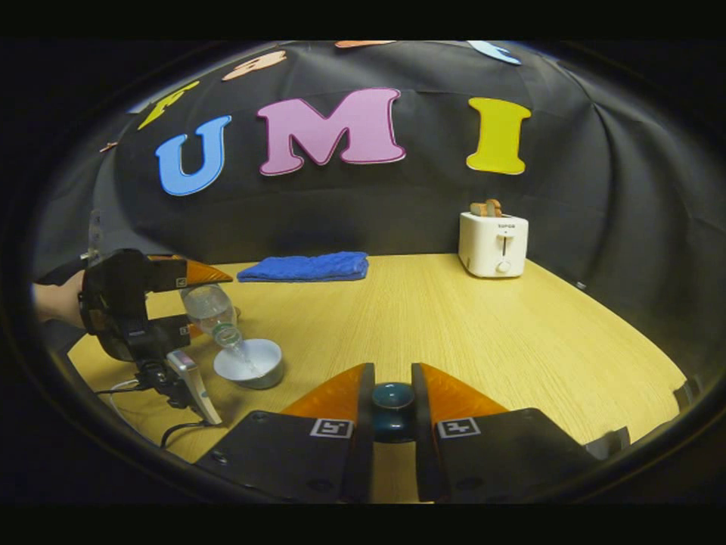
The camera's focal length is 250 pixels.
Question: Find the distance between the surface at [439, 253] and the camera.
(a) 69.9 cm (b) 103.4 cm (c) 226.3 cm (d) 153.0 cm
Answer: (a)

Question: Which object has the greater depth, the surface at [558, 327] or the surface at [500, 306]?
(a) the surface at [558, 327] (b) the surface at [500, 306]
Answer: (b)

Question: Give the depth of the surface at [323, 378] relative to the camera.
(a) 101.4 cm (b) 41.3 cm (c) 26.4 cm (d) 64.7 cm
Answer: (c)

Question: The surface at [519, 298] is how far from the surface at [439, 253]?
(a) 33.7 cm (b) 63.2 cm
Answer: (a)

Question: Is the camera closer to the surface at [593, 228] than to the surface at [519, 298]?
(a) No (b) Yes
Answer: (a)

